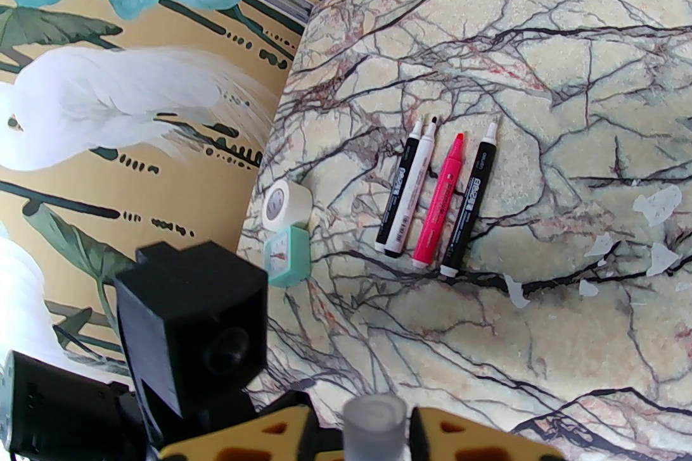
### If this image were rotated 180 degrees, which side of the gripper would the tape roll be on, left or right? Answer in JSON.
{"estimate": "right"}

### Stretching a string straight from the camera to each, which of the frosted cap @ (374, 434) or the tape roll needs less string? Answer in JSON.
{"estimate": "the frosted cap"}

### Would it be a mistake to say the frosted cap @ (374, 434) is farther from the camera than the tape roll? Answer in JSON.
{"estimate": "yes"}

### If a perception system reported the tape roll's side relative to the gripper in the camera view without error, which side would it report, right or left? Answer in JSON.
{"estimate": "left"}

### Which of the tape roll or the frosted cap @ (374, 434) has the larger y coordinate if y increases downward in the image? Answer in JSON.
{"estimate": "the frosted cap"}

